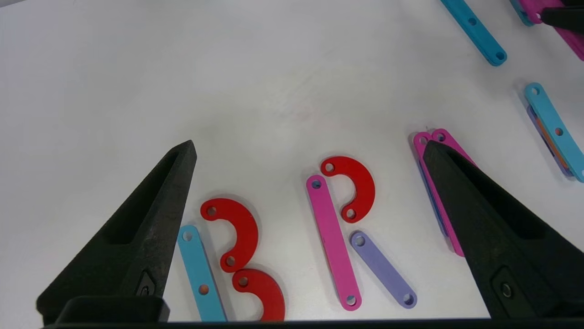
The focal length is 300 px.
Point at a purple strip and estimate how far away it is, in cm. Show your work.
Location: (383, 269)
Edge pixels: (352, 233), (413, 306)
Apparent size = sqrt((413 - 352)**2 + (306 - 233)**2) = 95 px
Actual size ~ 9.1 cm
Depth = focal length * actual size / apparent size = 300 * 9.1 / 95 = 28.7 cm
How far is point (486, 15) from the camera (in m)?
0.35
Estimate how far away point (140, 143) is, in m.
0.30
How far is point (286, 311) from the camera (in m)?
0.28
